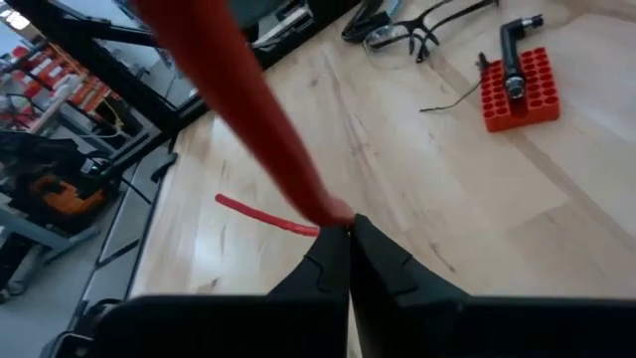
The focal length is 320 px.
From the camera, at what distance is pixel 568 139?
0.658 feet

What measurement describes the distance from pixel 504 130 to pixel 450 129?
3.9 centimetres

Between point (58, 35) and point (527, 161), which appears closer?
point (527, 161)

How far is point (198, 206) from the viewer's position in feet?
1.331

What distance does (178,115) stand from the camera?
621 mm

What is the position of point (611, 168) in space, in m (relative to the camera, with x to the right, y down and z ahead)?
(0.165, -0.004, 0.178)

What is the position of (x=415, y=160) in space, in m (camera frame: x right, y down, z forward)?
(0.080, -0.012, 0.259)

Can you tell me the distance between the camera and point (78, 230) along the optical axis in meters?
2.734

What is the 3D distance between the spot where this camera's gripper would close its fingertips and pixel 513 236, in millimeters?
128

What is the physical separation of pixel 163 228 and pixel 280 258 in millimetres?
226

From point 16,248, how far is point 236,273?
3.499m

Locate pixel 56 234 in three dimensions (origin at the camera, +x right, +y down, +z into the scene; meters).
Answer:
(-2.142, 0.480, 2.622)

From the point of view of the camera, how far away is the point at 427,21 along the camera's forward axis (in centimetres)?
37.6

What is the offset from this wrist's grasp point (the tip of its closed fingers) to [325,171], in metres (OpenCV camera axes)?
(-0.002, -0.023, 0.202)

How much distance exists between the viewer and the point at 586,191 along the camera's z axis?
178 mm

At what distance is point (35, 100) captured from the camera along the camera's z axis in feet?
10.055

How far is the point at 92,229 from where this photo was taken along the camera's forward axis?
2617 mm

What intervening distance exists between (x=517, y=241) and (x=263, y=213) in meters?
0.217

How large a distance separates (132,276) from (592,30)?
51.3 centimetres

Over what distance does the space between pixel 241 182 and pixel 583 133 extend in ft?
1.042

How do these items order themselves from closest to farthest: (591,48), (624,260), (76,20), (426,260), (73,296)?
(624,260) → (426,260) → (591,48) → (76,20) → (73,296)

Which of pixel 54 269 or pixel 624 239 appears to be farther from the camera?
pixel 54 269

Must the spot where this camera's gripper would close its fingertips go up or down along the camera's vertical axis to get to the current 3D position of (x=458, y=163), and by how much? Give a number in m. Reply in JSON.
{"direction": "up", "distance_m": 0.027}

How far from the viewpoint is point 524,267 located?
172 millimetres

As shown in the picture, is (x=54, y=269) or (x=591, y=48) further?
(x=54, y=269)

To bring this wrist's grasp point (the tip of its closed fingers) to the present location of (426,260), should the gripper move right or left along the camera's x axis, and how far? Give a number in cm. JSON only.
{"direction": "right", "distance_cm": 6.0}

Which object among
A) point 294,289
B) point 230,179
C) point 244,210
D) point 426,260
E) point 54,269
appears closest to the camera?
point 294,289
